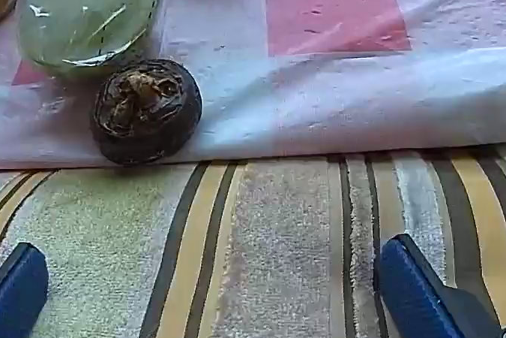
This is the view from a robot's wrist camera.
[request] Estimate depth: the dark round fruit near <147, 110>. Measure in cm. Digits only.
[reply] 14.4
[request] Judging by the image, how wide do you think the dark round fruit near <147, 110> is, in cm? Digits only.
[reply] 3.7
